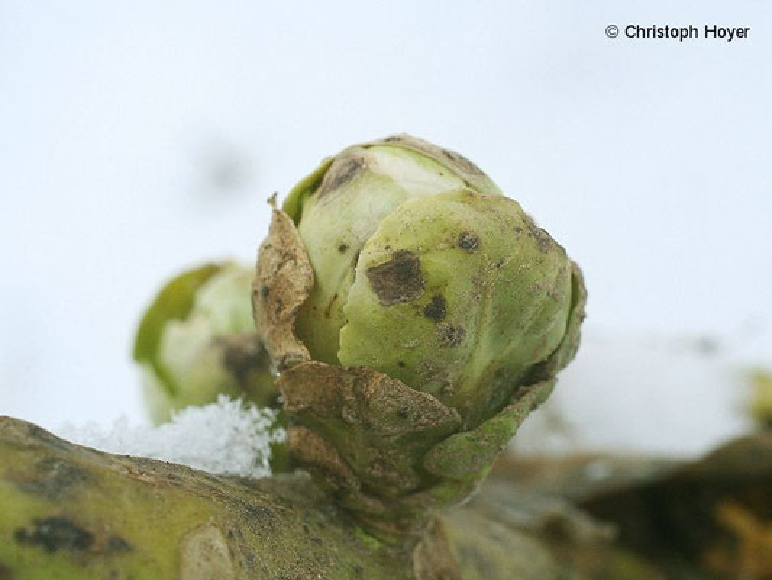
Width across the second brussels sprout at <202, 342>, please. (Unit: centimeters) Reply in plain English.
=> Around 2.2 centimeters across.
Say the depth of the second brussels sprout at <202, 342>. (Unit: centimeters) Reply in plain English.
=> Depth: 17.4 centimeters.
